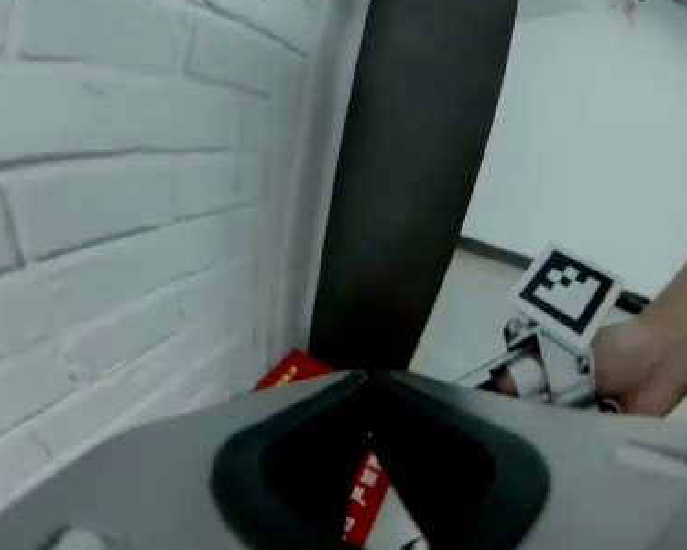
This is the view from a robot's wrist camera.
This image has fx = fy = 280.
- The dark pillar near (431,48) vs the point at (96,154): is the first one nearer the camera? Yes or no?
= No.
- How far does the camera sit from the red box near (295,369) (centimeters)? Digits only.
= 35.5
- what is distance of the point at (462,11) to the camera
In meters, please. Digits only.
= 0.243
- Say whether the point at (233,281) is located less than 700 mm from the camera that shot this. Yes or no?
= Yes.
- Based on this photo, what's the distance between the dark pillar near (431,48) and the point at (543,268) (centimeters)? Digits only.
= 30.6
